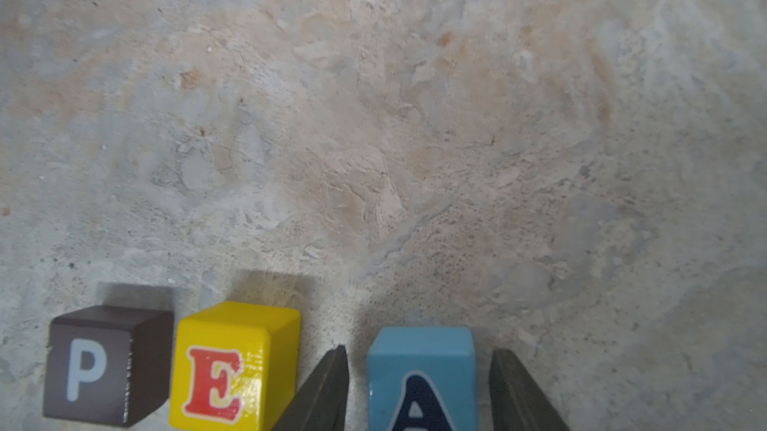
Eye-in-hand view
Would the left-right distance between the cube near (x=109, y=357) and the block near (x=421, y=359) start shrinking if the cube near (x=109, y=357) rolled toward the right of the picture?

yes

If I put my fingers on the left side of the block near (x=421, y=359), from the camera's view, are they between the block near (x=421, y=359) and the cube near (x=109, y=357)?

yes

